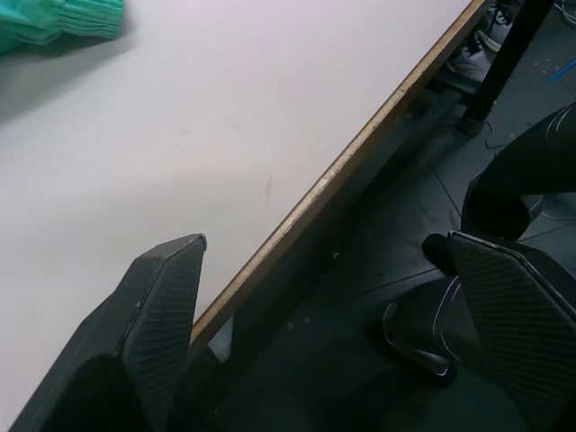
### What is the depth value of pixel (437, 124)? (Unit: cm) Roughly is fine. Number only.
86

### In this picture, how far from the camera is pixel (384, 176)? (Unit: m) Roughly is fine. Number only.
0.83

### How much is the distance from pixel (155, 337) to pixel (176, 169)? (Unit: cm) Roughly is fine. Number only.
11

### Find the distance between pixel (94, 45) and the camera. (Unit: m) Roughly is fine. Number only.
0.20

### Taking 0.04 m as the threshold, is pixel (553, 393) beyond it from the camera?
yep

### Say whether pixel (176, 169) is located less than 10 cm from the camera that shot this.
nope

